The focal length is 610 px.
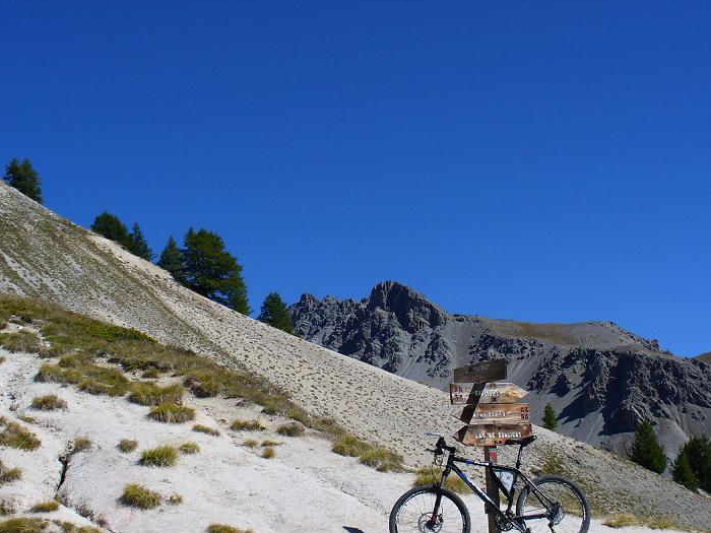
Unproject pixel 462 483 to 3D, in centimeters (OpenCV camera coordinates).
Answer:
(264, 537, 1479)

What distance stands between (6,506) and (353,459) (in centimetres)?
789

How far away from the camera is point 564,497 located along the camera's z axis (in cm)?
1038

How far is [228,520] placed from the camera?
1072cm

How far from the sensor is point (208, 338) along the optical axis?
165 ft

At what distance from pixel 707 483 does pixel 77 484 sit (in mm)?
84666

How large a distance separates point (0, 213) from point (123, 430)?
58479 millimetres

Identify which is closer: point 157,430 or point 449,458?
point 449,458

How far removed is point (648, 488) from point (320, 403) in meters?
24.4

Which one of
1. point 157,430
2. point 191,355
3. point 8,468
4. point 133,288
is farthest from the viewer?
point 133,288

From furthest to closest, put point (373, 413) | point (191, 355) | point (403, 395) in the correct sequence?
point (403, 395) → point (373, 413) → point (191, 355)

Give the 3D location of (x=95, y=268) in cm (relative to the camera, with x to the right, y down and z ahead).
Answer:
(-2481, 30, 5963)

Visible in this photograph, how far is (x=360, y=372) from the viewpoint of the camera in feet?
180

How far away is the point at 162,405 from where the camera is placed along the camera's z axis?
1645 cm

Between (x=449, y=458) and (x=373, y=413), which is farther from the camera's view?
(x=373, y=413)

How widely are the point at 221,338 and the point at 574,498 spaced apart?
1743 inches

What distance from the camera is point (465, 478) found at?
32.5 ft

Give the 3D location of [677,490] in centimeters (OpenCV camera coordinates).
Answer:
(2481, 1730, 4562)

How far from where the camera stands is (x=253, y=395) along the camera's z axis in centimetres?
1964

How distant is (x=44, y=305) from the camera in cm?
2878

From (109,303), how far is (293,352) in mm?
15785

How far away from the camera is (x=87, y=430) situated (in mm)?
14355

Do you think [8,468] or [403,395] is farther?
[403,395]
